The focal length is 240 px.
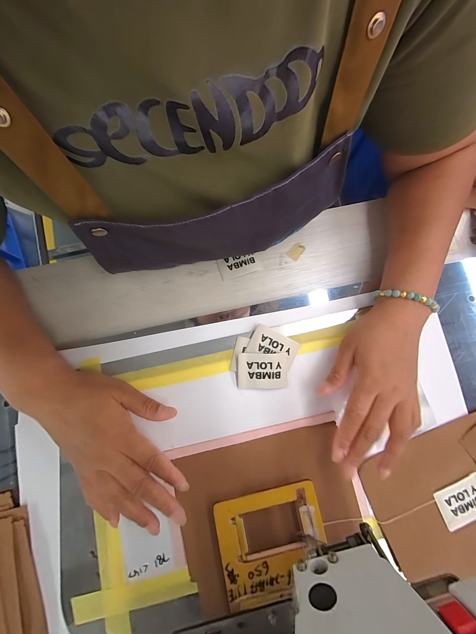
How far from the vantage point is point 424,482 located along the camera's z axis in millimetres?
267

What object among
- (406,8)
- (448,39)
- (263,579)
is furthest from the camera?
(263,579)

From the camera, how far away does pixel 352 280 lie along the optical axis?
0.319 meters

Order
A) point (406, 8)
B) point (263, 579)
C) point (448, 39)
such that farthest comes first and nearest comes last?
point (263, 579)
point (448, 39)
point (406, 8)

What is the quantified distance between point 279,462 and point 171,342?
185 millimetres

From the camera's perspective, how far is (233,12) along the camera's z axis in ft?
0.419

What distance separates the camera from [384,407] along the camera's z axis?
0.749 ft

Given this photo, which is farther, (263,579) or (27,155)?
(263,579)

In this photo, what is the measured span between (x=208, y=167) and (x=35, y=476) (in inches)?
14.11

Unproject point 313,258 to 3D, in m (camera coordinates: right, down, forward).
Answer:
(0.103, -0.080, 0.326)

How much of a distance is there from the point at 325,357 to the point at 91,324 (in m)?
0.293

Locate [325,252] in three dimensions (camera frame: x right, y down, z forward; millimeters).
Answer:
(122, -90, 329)

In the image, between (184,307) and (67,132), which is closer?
(67,132)

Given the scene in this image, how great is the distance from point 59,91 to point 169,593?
0.433m

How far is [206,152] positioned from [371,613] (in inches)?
12.80

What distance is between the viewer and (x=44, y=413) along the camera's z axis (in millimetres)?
226

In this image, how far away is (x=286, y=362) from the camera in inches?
11.01

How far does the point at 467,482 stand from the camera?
266mm

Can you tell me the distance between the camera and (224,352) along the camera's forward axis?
282 mm

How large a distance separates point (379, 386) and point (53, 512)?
362mm

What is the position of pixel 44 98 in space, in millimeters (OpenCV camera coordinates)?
(-114, -129, 140)

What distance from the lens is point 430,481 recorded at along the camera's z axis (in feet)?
0.874

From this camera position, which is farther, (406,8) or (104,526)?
(104,526)
